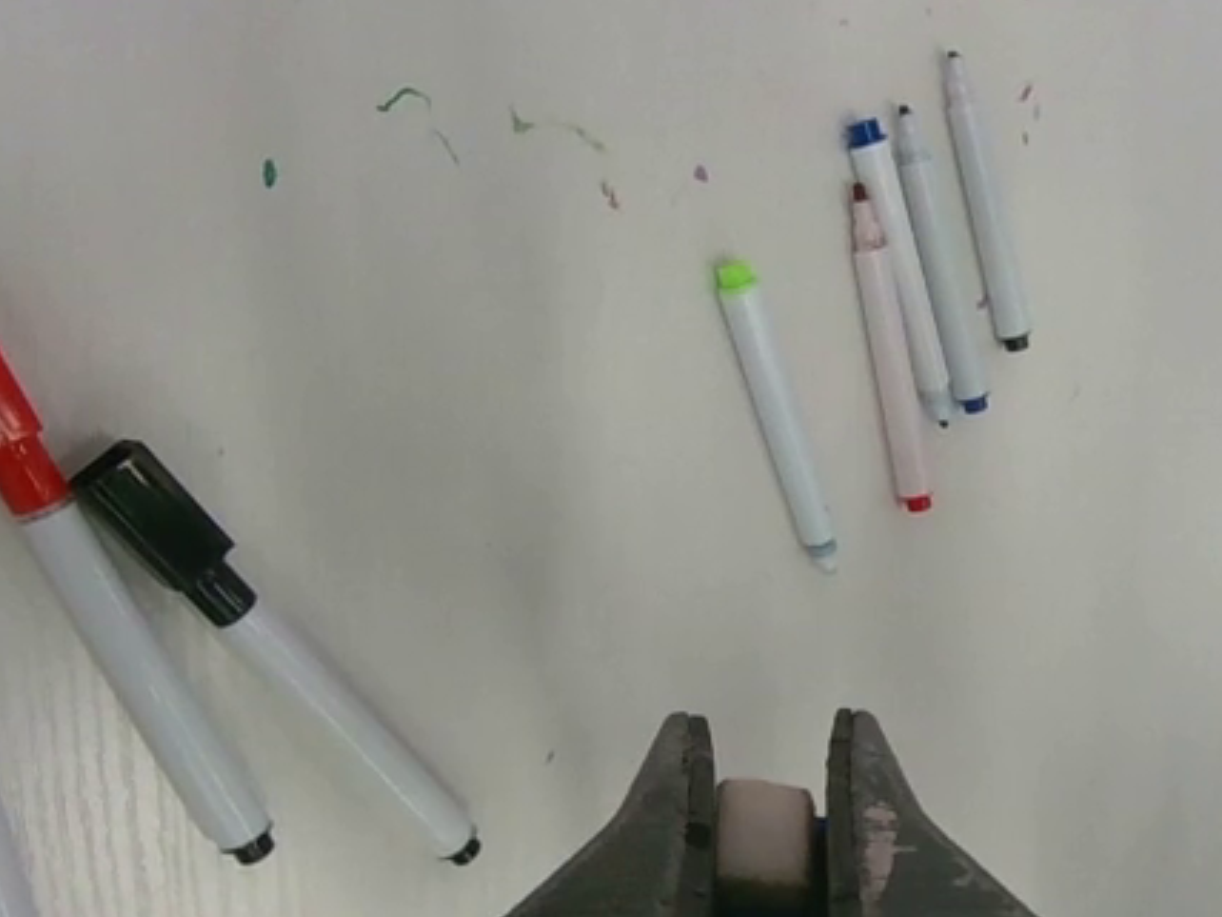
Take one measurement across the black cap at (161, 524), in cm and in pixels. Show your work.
Actual size ≈ 3.4 cm
Endpoints: (101, 458), (244, 615)
Size in pixels = sqrt((244 - 101)^2 + (615 - 458)^2) = 212 px
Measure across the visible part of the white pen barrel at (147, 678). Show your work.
Actual size ≈ 6.7 cm
Endpoints: (48, 515), (252, 849)
Size in pixels = sqrt((252 - 48)^2 + (849 - 515)^2) = 391 px
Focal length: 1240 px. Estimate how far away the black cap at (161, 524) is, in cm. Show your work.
Distance = focal length * actual size / size in pixels = 1240 * 3.4 / 212 = 19.9 cm
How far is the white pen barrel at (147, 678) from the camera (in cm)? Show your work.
Distance = focal length * actual size / size in pixels = 1240 * 6.7 / 391 = 21.2 cm
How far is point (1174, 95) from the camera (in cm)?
41.8
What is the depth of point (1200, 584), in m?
0.465
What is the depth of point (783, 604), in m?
0.315
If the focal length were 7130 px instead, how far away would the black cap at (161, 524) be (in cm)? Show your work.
Distance = focal length * actual size / size in pixels = 7130 * 3.4 / 212 = 114.3 cm
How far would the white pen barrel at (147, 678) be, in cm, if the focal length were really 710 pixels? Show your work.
Distance = focal length * actual size / size in pixels = 710 * 6.7 / 391 = 12.2 cm
